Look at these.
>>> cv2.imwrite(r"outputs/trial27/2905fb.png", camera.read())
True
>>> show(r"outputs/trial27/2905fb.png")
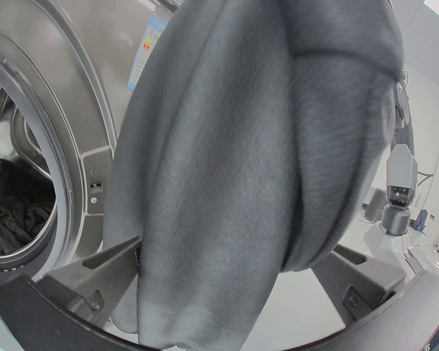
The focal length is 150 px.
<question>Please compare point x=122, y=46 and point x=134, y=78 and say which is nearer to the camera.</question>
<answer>Point x=122, y=46.</answer>
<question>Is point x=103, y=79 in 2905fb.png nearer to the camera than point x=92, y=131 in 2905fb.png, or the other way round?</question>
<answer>Point x=103, y=79 in 2905fb.png.</answer>
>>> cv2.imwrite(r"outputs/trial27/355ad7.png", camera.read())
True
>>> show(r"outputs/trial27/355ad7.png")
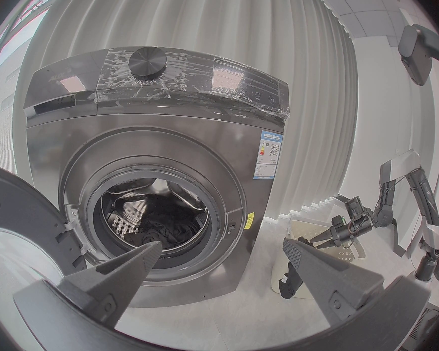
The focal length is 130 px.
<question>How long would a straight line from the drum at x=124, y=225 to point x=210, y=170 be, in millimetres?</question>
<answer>About 499 millimeters.</answer>
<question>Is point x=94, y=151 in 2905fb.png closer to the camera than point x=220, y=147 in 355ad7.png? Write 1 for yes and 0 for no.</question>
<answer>1</answer>
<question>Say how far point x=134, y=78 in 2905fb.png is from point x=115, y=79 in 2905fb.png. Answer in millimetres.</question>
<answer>About 26 millimeters.</answer>
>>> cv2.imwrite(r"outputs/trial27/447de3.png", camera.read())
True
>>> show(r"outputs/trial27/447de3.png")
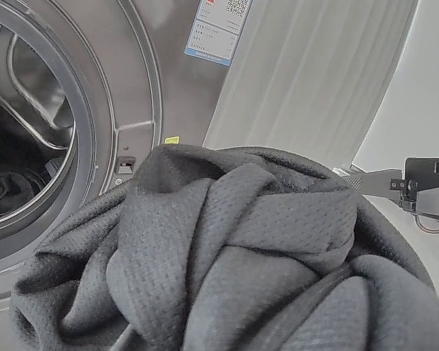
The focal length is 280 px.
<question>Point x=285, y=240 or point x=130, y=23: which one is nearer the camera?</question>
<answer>Point x=285, y=240.</answer>
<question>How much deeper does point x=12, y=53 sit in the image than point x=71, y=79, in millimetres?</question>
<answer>About 150 millimeters.</answer>
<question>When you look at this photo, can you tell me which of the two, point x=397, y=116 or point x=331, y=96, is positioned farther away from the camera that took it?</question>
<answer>Point x=397, y=116.</answer>
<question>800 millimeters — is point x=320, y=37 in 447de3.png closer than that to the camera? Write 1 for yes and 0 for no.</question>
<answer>0</answer>
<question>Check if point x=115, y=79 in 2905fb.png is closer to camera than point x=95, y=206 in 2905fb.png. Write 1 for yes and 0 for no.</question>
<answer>1</answer>
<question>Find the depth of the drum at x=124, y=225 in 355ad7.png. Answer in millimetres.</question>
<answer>About 465 millimeters.</answer>
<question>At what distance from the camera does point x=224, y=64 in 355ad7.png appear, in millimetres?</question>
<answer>About 193 millimeters.</answer>
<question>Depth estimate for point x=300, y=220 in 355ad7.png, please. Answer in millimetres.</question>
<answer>About 595 millimeters.</answer>
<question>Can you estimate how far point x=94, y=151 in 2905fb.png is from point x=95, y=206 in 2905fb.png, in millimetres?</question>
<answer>About 83 millimeters.</answer>
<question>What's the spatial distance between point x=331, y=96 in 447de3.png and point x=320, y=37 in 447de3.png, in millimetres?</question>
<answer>About 437 millimeters.</answer>
